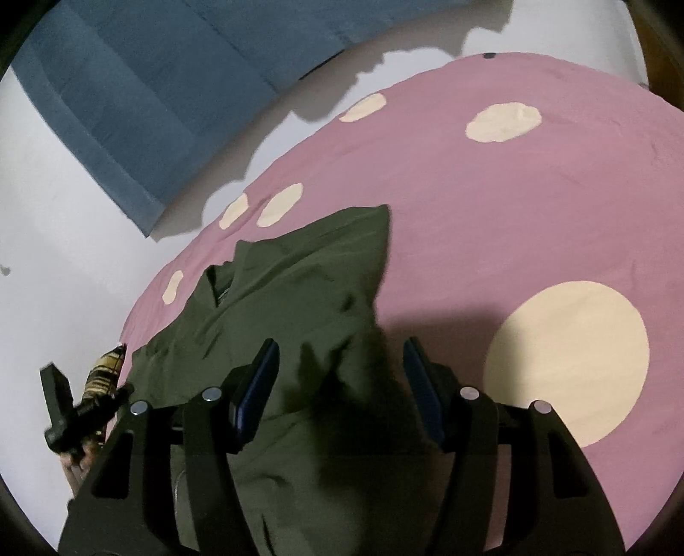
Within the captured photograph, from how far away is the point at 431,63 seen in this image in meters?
0.555

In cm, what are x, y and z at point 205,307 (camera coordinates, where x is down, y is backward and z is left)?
(4.9, -37.8, 21.8)

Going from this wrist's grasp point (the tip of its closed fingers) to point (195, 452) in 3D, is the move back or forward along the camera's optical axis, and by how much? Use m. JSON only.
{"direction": "back", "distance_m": 0.080}

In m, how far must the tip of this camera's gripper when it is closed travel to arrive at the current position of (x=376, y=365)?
0.039

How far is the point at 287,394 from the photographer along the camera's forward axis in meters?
0.174

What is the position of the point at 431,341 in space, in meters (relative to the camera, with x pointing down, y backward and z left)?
(0.040, -0.154, -0.054)

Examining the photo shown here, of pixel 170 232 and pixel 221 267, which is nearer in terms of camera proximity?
pixel 221 267

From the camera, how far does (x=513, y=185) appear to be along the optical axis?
180 millimetres

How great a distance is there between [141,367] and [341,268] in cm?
44.8

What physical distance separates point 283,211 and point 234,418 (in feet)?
1.268

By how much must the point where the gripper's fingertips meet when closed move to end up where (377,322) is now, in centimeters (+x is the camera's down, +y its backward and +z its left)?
(-0.4, -5.7, -2.3)

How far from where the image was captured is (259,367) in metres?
0.094

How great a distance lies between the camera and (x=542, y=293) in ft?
0.405

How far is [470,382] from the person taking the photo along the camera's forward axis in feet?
0.407

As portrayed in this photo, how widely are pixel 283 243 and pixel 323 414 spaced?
0.231 meters

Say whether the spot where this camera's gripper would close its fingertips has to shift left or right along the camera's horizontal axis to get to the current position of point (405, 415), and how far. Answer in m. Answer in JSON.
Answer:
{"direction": "right", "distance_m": 0.033}

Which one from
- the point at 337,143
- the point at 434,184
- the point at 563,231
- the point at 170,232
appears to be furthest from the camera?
the point at 170,232

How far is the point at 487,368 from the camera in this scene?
0.403ft

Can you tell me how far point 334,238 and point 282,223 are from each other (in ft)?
0.554

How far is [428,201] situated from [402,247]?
5.6cm

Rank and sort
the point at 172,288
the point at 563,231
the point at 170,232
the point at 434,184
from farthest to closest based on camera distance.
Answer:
the point at 170,232
the point at 172,288
the point at 434,184
the point at 563,231

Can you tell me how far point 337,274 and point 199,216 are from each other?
83.5 centimetres

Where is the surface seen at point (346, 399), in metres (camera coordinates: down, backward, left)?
(0.076, -0.152, -0.002)

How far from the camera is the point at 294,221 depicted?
1.222 feet

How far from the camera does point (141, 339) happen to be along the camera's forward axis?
0.571 m

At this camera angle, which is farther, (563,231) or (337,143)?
(337,143)

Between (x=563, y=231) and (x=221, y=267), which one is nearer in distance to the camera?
(x=563, y=231)
